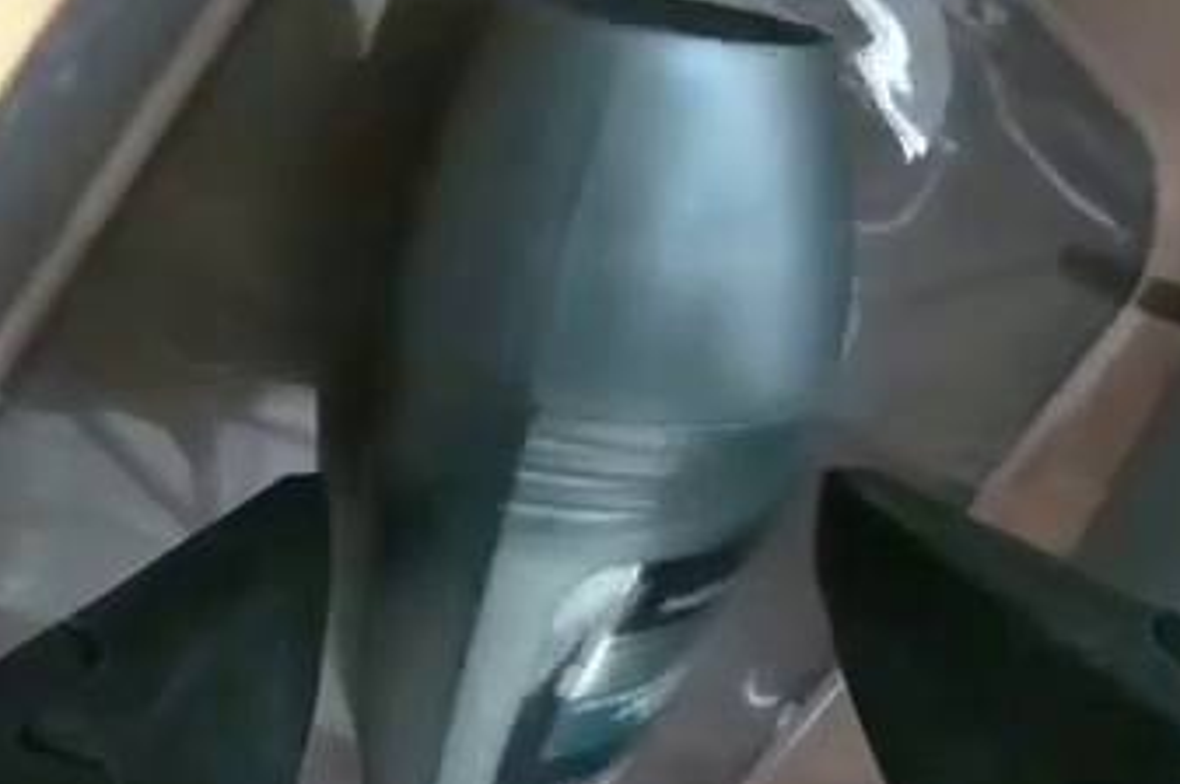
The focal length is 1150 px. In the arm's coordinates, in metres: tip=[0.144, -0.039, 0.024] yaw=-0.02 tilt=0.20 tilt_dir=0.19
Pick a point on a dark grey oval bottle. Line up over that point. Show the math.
Dark grey oval bottle: at (604, 383)
Where the gripper would land: (601, 532)
Error right in the image ≈ -0.006 m
Error up in the image ≈ 0.023 m
Image right, in the arm's axes = (cos(yaw), sin(yaw)) = (cos(-0.02), sin(-0.02)) = (1.000, -0.020)
Image up, in the arm's axes = (-sin(yaw), cos(yaw)) = (0.020, 1.000)
Move = error right * image right + error up * image up = -0.006 * (1.000, -0.020) + 0.023 * (0.020, 1.000) = (-0.006, 0.023) m
Target = tip + move = (0.144, -0.039) + (-0.006, 0.023) = (0.138, -0.016) m
Length of the move = sqrt((-0.006)^2 + 0.023^2) = 0.024 m
Already lined up (within 0.02 m)? 0.024 >= 0.02, so no
